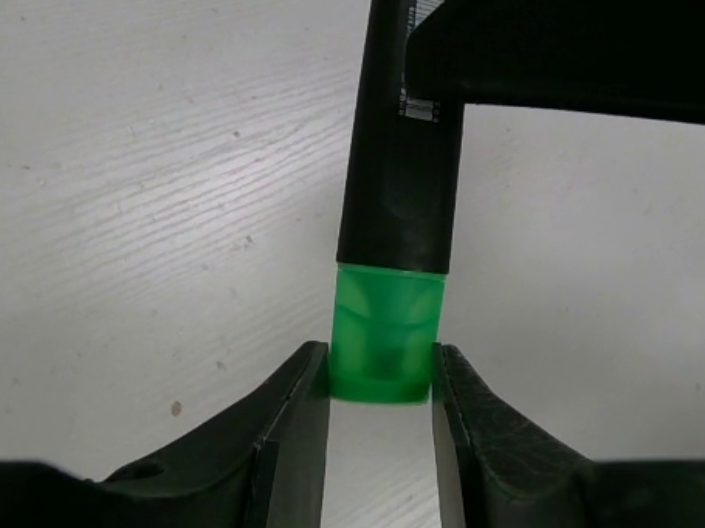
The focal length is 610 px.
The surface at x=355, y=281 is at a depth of 13.7 cm.
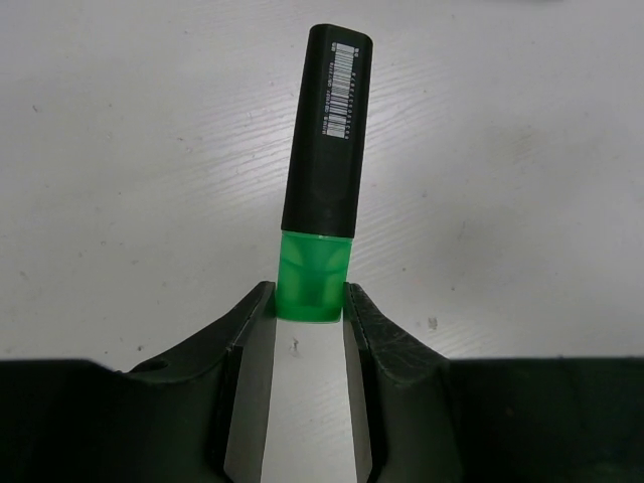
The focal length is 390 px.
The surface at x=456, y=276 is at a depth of 25.9 cm.
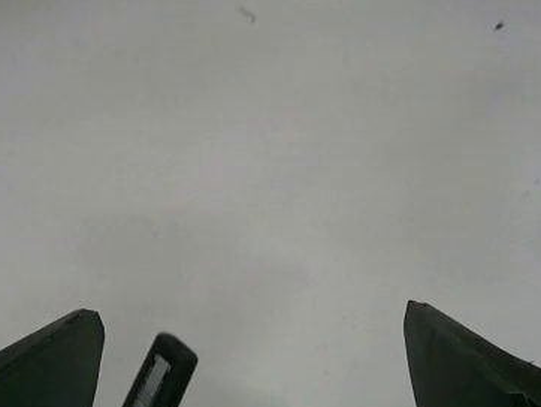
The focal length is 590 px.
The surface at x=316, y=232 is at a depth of 36.2 cm.
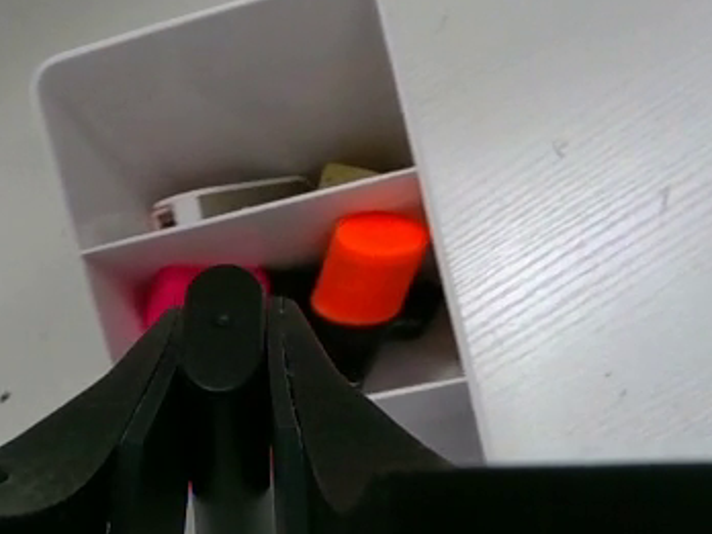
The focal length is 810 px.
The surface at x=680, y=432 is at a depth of 28.8 cm.
